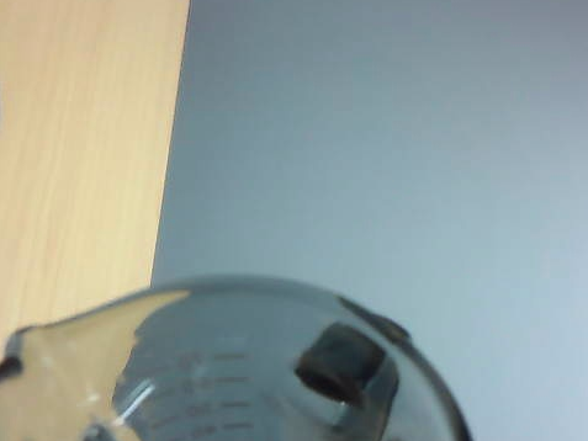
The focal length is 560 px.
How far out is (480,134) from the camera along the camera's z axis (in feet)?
5.750

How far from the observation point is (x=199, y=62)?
87.63 inches

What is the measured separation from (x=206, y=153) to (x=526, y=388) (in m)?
1.279

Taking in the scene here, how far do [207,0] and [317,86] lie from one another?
715mm

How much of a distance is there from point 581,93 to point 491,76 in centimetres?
27.2

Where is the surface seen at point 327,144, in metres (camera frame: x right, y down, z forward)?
(0.113, -0.256, 1.902)

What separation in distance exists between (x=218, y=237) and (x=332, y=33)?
882 millimetres

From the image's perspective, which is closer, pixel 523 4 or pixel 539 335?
pixel 539 335

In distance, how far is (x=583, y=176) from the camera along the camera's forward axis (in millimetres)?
1600

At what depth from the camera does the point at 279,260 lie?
5.842ft

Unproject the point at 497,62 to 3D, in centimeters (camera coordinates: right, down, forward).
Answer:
(66.6, -51.8, 185.3)

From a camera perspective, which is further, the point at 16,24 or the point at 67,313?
the point at 67,313

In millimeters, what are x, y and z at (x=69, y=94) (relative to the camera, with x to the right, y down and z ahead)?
(-204, -115, 519)

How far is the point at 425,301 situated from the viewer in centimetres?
158.8

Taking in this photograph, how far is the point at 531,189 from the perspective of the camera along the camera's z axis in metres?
1.628

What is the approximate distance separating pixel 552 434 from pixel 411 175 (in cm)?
82.3

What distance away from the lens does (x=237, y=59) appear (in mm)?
2184

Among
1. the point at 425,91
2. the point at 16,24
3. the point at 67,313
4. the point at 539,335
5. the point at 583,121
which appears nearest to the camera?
the point at 16,24

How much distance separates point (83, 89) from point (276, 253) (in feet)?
4.201

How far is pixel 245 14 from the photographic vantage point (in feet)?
7.482

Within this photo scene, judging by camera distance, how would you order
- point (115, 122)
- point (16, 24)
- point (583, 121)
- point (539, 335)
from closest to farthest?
point (16, 24) < point (115, 122) < point (539, 335) < point (583, 121)

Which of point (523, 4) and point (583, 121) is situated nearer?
point (583, 121)

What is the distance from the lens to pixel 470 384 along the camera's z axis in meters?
1.458
